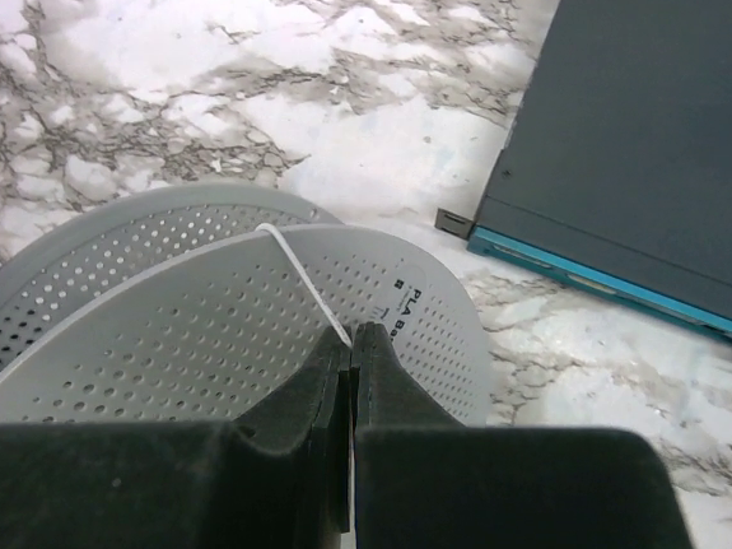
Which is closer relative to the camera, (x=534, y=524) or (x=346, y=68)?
(x=534, y=524)

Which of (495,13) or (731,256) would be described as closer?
(731,256)

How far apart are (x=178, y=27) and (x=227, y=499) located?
0.356 meters

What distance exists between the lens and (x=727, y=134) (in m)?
0.238

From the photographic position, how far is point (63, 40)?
333 mm

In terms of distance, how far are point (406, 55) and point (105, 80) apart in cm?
19.7

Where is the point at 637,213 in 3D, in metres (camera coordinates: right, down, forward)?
(0.132, -0.030, 0.238)

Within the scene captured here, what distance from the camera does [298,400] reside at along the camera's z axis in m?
0.089

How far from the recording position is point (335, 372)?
104mm

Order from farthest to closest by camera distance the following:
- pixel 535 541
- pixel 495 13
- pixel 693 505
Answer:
1. pixel 495 13
2. pixel 693 505
3. pixel 535 541

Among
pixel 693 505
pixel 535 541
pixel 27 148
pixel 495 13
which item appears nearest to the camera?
pixel 535 541

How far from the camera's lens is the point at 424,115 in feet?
0.987

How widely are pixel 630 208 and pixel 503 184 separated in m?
0.062

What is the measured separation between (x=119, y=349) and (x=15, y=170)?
28.2 cm

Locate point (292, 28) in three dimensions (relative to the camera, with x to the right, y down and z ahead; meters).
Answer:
(-0.047, -0.157, 0.317)

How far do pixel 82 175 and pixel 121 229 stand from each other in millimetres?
190

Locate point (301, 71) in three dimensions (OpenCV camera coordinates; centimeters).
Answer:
(-4.1, -12.7, 31.3)

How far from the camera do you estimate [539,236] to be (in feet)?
0.791

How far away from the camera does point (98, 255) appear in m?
0.167

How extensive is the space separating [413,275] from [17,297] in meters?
0.134

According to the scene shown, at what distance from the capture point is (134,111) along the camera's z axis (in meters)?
0.321

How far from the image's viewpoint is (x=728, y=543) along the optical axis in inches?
9.98

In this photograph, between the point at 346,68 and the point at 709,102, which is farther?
the point at 346,68
